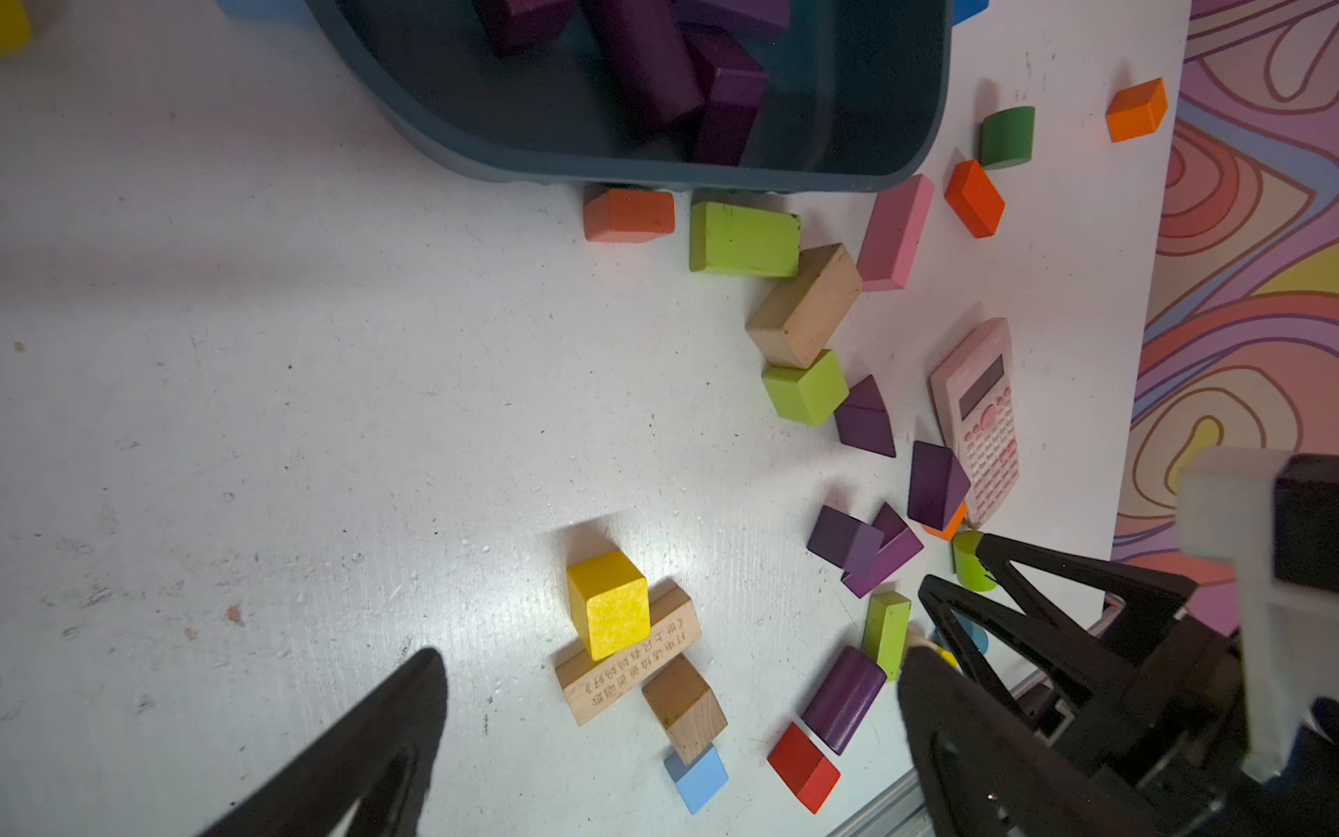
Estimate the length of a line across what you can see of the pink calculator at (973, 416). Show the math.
Real span ≈ 15.0 cm
Opposite edges: (969, 336), (980, 525)
Span in pixels = √((980 − 969)² + (525 − 336)²) = 189 px
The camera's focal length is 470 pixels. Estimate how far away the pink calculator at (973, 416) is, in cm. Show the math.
Distance from the camera = focal length × real span / span in pixels = 470 × 15.0 / 189 = 37.3 cm
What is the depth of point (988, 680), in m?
0.21
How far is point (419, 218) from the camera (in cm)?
17.3
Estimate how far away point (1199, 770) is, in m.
0.15
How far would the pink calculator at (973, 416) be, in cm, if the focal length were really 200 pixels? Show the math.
Distance from the camera = focal length × real span / span in pixels = 200 × 15.0 / 189 = 15.9 cm
